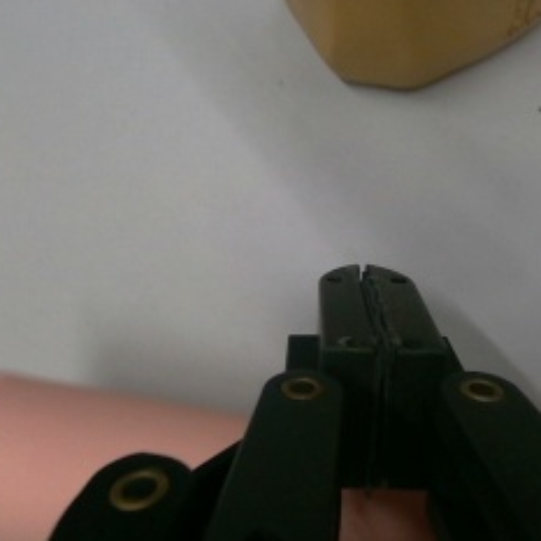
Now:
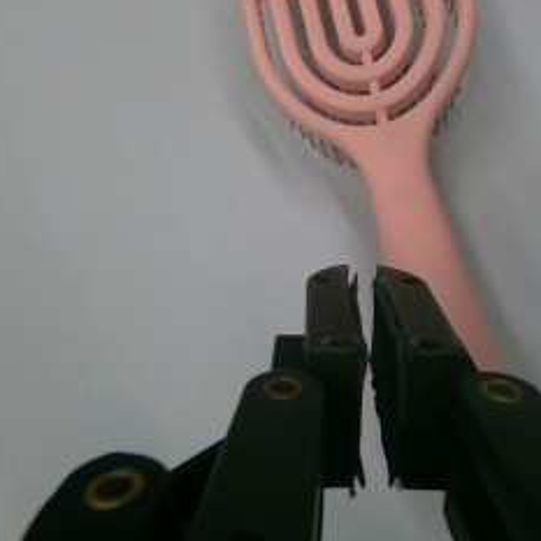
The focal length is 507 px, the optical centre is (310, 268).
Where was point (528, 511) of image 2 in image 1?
on the gripper
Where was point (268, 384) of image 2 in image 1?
on the gripper
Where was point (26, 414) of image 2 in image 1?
out of view
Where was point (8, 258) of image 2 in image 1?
out of view
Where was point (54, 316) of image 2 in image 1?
out of view
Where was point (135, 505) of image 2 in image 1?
on the gripper
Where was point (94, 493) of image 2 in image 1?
on the gripper
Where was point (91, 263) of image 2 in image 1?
out of view
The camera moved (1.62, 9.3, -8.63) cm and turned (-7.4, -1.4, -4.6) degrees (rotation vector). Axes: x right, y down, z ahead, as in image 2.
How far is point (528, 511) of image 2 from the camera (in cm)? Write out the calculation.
Match in image 1: it moves with the camera, so can't triangulate
Depth ≈ 4.8 cm
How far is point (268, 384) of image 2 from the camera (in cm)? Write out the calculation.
Match in image 1: it moves with the camera, so can't triangulate
Depth ≈ 6.9 cm
